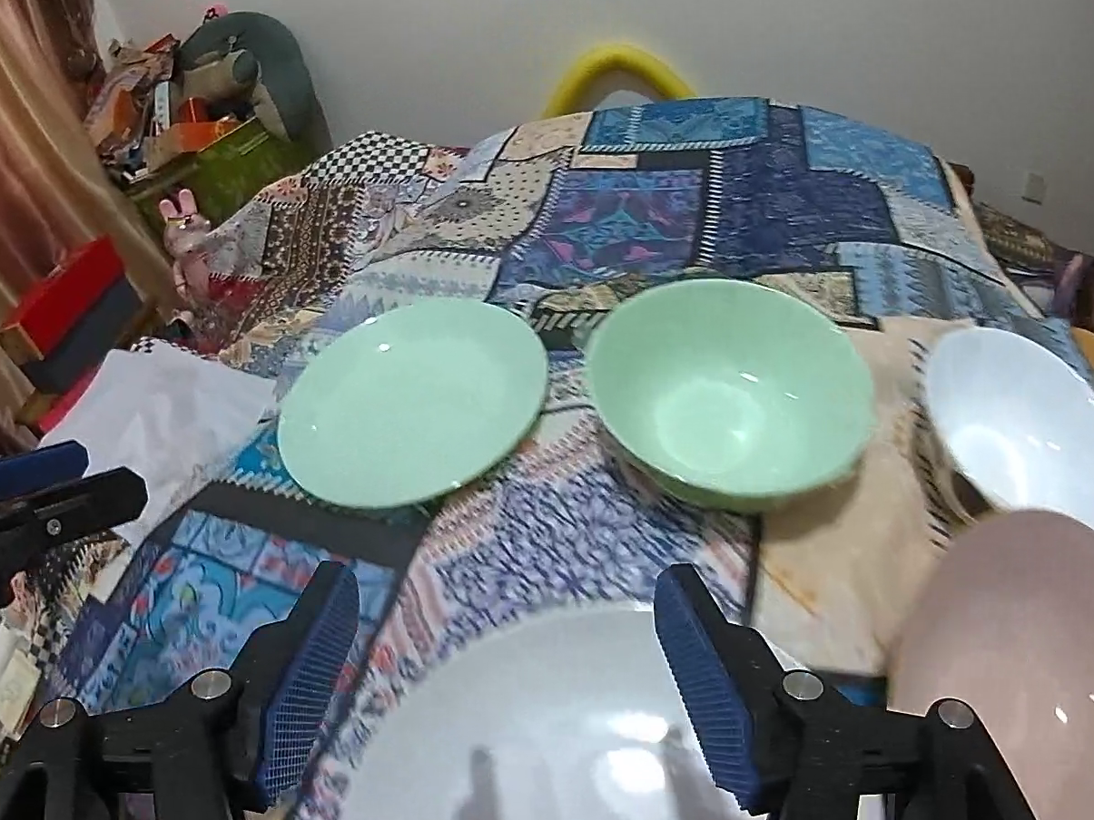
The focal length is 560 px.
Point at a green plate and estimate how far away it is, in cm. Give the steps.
Pixel: (415, 402)
Endpoints: (287, 471), (539, 338)
Apparent span = √((539 − 287)² + (471 − 338)²) = 285 px
Actual span ≈ 18.5 cm
Distance = focal length × actual span / apparent span = 560 × 18.5 / 285 = 36.4 cm
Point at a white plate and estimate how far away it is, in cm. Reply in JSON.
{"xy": [592, 815], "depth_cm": 17.9}
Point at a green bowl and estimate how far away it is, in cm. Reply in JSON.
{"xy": [732, 395], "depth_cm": 30.2}
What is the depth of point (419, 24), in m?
1.235
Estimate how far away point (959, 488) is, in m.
0.203
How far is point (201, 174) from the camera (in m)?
1.246
